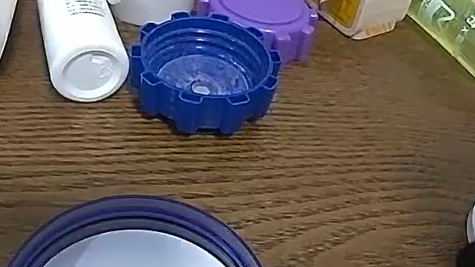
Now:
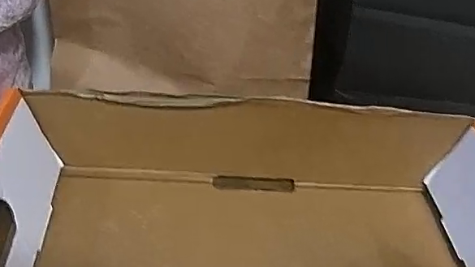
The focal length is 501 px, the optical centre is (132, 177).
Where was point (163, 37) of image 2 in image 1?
out of view
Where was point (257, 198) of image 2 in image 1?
out of view
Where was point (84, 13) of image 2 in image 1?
out of view
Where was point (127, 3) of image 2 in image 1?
out of view
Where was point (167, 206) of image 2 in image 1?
out of view
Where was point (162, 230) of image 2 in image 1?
out of view
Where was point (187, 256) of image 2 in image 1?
out of view
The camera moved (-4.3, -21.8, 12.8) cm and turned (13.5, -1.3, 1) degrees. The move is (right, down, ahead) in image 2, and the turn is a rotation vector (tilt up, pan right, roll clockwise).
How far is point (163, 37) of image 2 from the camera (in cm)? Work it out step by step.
Match in image 1: out of view, so can't triangulate
Estimated depth ≈ 35.7 cm
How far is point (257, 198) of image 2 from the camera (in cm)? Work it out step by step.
Match in image 1: out of view, so can't triangulate
Estimated depth ≈ 33.1 cm
